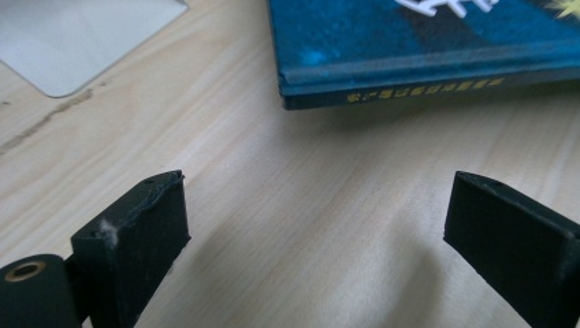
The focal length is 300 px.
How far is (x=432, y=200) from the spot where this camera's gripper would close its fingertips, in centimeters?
4.5

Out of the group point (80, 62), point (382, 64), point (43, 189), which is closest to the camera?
point (382, 64)

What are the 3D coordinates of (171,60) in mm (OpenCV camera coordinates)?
(-59, -52, 149)

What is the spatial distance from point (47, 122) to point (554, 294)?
0.18m

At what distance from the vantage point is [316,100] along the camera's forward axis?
8.9 centimetres

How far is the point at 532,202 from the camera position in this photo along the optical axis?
0.220ft

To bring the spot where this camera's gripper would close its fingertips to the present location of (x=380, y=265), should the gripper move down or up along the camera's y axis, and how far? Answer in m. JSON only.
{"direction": "down", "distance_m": 0.029}

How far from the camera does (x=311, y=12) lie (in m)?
0.10

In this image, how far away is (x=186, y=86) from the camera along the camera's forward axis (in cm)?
14.1

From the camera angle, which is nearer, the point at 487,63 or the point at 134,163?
the point at 487,63

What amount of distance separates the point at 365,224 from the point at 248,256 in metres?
0.04

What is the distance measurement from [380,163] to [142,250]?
0.300ft

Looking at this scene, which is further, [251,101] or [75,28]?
[75,28]

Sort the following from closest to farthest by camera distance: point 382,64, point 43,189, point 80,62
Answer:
point 382,64
point 43,189
point 80,62

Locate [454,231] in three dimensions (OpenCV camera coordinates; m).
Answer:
(0.049, 0.020, 0.086)

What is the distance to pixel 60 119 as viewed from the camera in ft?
0.43

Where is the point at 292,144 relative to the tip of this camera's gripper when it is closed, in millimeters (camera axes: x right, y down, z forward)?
(-9, -15, 13)

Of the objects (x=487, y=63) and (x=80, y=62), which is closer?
(x=487, y=63)

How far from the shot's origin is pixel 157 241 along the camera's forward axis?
0.234 feet

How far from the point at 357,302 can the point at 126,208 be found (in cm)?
7.6

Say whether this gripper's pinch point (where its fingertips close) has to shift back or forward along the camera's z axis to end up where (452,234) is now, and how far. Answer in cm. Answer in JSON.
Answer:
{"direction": "back", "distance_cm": 2.5}

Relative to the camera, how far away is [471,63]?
0.09 m

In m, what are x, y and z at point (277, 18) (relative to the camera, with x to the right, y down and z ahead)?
(-0.004, -0.048, 0.097)

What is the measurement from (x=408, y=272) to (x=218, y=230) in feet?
0.23

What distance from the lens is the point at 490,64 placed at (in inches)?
3.58

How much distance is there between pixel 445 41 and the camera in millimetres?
93

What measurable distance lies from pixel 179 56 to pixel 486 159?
149 millimetres
